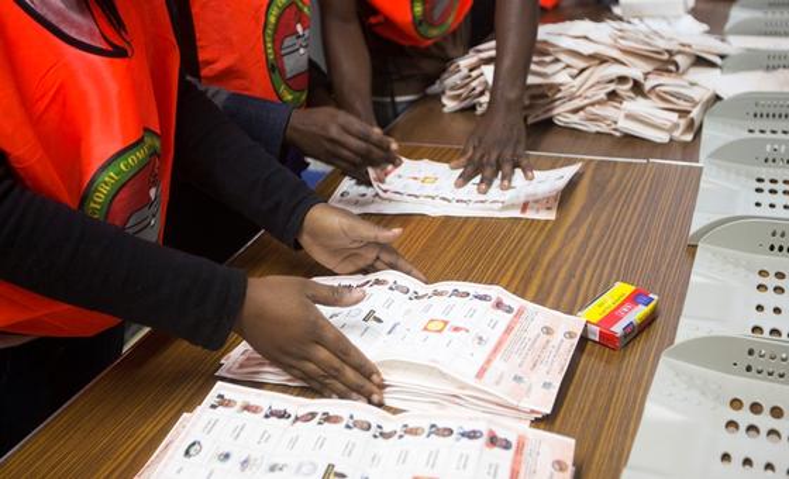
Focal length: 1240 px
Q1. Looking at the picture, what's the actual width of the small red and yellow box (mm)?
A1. A gripper closing on the small red and yellow box needs an opening of about 48 mm.

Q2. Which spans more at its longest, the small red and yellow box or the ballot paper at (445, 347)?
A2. Between the small red and yellow box and the ballot paper at (445, 347), the physically larger object is the ballot paper.

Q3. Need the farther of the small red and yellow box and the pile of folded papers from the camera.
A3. Between the small red and yellow box and the pile of folded papers, the greater distance from the camera belongs to the pile of folded papers.

